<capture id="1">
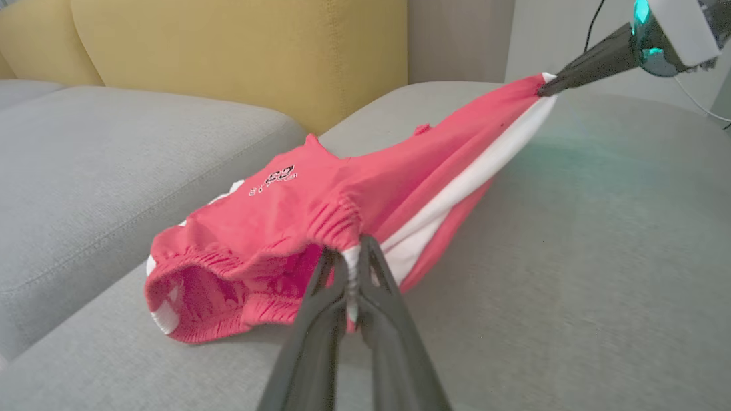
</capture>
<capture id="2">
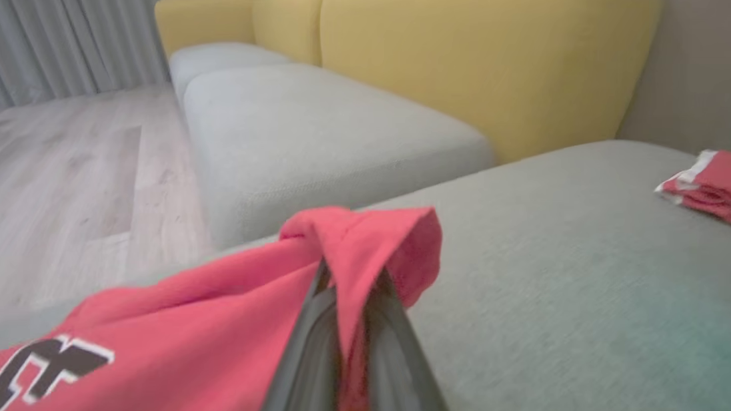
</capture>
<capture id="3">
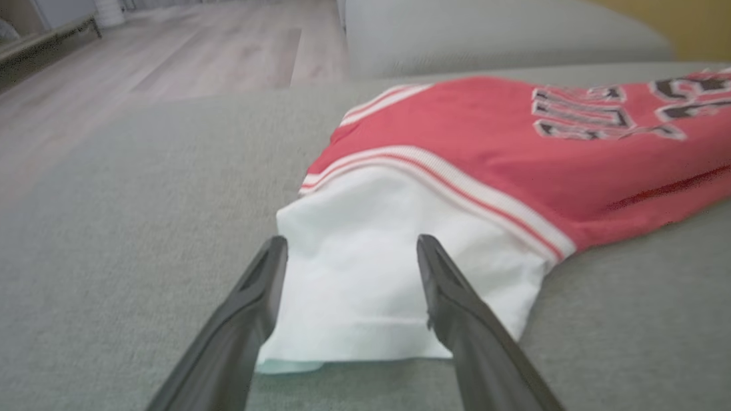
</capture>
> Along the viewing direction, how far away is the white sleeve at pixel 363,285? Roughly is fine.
The depth is 138mm.
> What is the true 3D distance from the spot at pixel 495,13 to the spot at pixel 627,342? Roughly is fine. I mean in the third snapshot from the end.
It comes to 783mm.
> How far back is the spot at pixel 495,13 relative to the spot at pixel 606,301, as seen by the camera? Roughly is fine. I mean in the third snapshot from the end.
About 552mm.
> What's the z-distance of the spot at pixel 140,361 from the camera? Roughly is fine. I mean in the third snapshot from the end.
It's roughly 196mm from the lens.
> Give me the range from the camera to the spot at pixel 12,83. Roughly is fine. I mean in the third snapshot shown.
It's 1587mm away.
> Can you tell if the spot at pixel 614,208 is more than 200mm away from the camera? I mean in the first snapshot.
yes
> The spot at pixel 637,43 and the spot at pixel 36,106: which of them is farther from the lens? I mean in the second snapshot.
The spot at pixel 36,106 is further.
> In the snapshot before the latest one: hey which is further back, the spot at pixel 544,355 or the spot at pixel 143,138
The spot at pixel 143,138 is deeper.
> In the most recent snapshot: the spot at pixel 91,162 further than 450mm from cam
no
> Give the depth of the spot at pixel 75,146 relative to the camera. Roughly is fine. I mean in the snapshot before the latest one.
Close to 1603mm.
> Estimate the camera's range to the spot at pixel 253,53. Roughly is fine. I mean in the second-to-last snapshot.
Its depth is about 1742mm.
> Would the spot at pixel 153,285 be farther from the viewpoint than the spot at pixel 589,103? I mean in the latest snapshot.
no
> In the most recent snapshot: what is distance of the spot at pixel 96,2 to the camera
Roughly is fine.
That's 2288mm.
